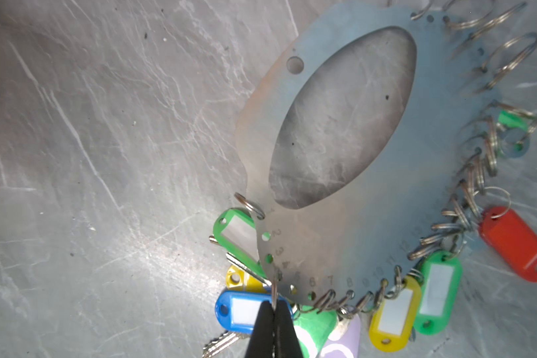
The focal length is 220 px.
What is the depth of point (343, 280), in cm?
10.9
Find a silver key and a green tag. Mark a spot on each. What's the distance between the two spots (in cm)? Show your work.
Silver key: at (220, 342), depth ≈ 14.2 cm
Green tag: at (441, 272), depth ≈ 12.6 cm
Offset across the image ≈ 13.7 cm
Depth offset = 14.2 − 12.6 = 1.6 cm
Total distance = √(offset across the image² + depth offset²) = √(13.7² + 1.6²) = 13.8 cm
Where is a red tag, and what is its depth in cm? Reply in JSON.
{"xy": [507, 234], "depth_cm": 12.4}
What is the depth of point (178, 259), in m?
0.142
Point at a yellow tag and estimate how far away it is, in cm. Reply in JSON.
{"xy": [392, 320], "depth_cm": 12.4}
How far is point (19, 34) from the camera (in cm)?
14.4
